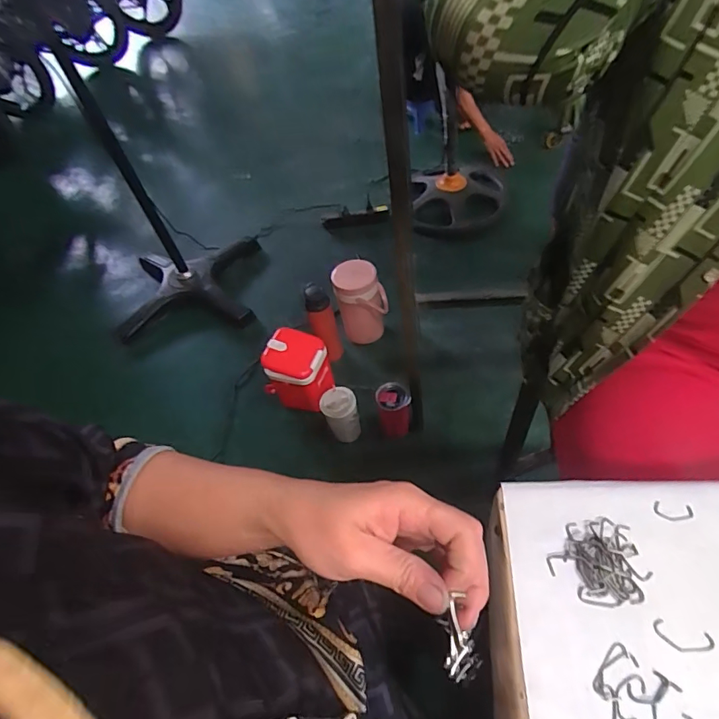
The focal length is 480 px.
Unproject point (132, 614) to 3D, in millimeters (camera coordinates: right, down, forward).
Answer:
(-100, 114, 212)

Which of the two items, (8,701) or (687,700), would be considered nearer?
(8,701)

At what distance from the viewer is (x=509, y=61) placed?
0.812 ft

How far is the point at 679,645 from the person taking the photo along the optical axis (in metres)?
0.323

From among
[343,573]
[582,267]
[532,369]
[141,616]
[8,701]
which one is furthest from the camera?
[532,369]

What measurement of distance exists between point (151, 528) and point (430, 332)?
4.599 feet

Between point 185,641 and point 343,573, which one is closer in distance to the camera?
point 185,641

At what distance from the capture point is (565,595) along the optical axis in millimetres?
356

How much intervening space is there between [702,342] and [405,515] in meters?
0.423

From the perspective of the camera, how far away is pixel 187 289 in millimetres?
1915

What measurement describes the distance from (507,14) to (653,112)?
243 mm

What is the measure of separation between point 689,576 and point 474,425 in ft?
4.079

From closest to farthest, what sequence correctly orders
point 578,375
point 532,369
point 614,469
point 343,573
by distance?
point 343,573
point 614,469
point 578,375
point 532,369

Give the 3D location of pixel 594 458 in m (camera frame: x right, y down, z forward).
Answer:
(0.249, 0.107, 0.482)

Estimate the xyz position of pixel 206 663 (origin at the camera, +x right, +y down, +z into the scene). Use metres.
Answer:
(-0.071, 0.143, 0.218)

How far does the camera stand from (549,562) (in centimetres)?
37.4

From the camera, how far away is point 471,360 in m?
1.601

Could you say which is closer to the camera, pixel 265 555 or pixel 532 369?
pixel 265 555

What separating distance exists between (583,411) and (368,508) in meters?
0.377

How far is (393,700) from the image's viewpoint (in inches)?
16.74

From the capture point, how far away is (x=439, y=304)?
1.295 m

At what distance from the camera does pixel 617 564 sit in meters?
0.362

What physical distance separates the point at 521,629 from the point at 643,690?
9.1 cm
